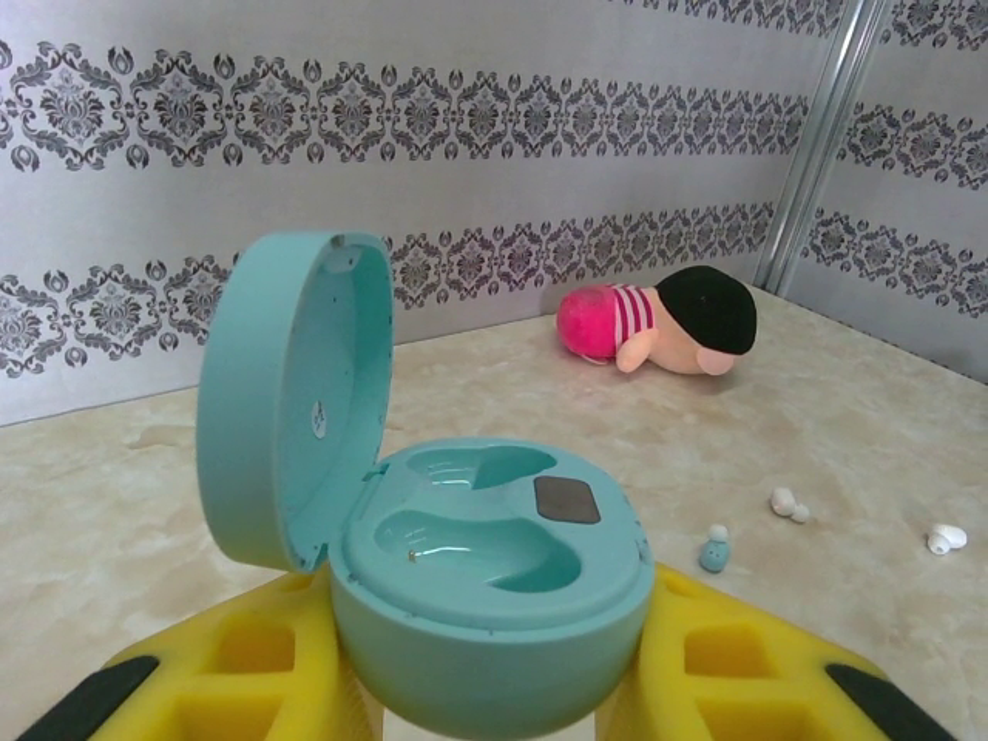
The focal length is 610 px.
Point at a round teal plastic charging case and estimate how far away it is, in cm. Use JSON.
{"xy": [491, 567], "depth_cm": 7.6}
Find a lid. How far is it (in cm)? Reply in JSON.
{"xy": [272, 470], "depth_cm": 5.4}
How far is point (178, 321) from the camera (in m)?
0.452
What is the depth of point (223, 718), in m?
0.057
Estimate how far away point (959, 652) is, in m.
0.331
